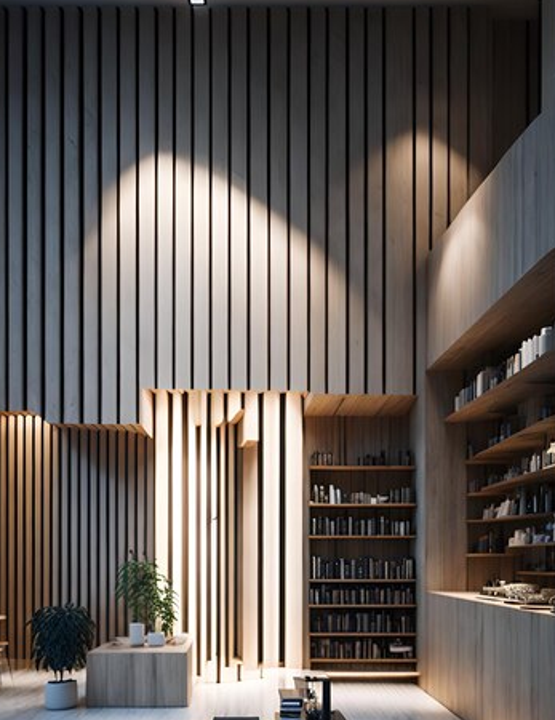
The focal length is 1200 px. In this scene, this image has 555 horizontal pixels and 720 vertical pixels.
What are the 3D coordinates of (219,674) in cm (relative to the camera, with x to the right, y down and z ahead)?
(-66, 359, 1360)

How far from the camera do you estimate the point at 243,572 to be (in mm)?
14876

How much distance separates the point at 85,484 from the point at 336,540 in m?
3.38

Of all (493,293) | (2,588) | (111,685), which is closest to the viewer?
(493,293)

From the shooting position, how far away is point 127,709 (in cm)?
1143

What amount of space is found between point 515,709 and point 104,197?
23.7 ft

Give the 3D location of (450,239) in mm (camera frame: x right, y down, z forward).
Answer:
(1719, -1201, 11891)

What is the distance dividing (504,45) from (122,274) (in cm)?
518

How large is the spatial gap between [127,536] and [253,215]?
4.63 metres

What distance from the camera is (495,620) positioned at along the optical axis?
9.69 meters

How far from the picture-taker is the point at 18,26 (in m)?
13.5

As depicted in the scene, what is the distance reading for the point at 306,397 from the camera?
1358cm

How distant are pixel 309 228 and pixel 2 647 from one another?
229 inches

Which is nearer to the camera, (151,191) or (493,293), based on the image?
(493,293)

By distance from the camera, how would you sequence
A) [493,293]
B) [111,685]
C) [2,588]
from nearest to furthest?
[493,293]
[111,685]
[2,588]

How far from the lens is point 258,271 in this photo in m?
13.2

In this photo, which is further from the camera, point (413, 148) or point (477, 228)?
point (413, 148)

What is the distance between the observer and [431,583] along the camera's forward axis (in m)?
12.9

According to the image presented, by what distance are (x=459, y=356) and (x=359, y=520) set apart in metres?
2.82

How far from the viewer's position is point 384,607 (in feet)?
44.7

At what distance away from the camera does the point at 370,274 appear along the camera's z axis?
43.6 feet

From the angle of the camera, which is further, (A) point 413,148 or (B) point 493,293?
(A) point 413,148

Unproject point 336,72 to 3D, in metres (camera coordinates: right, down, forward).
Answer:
(0.66, -3.21, 13.45)
